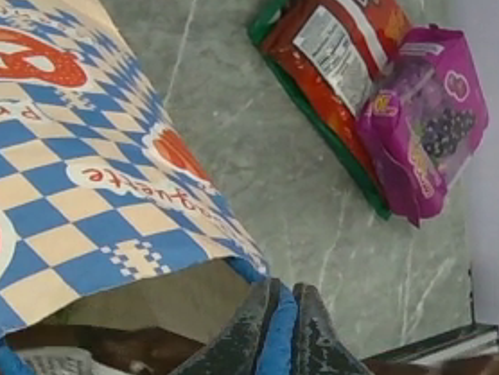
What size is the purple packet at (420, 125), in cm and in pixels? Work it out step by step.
True span ≈ 16.9 cm
Edge pixels: (383, 192), (467, 44)
Span in the image = √((467 - 383)² + (192 - 44)²) = 170 px
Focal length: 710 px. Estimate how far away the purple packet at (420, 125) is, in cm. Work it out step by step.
Depth = focal length · true span / span in the image = 710 · 16.9 / 170 = 70.6 cm
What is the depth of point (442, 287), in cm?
84.7
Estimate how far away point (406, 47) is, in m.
0.71
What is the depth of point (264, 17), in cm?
64.6
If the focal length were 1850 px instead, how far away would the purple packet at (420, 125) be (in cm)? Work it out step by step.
Depth = focal length · true span / span in the image = 1850 · 16.9 / 170 = 183.9 cm
